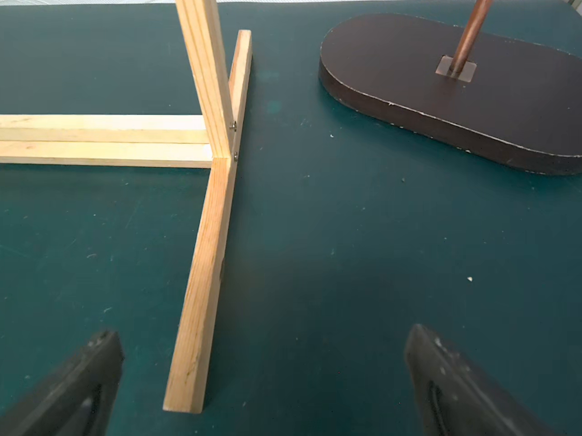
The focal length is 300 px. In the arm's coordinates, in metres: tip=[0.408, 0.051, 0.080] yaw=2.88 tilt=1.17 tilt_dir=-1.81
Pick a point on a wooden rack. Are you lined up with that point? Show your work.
Wooden rack: at (103, 140)
Where the gripper would land if lowered straight down: (267, 384)
Offset right in the image ≈ -0.121 m
Offset up in the image ≈ 0.144 m
Image right, in the arm's axes = (cos(yaw), sin(yaw)) = (cos(2.88), sin(2.88)) = (-0.966, 0.259)
Image up, in the arm's axes = (-sin(yaw), cos(yaw)) = (-0.259, -0.966)
Move = offset right × image right + offset up × image up = -0.121 × (-0.966, 0.259) + 0.144 × (-0.259, -0.966) = (0.080, -0.170) m
New position = tip + move = (0.408, 0.051) + (0.080, -0.170) = (0.488, -0.119) m
Distance to move = √(0.080² + (-0.170)²) = 0.188 m
Lined up (within 0.02 m)? 0.188 ≥ 0.02, so no
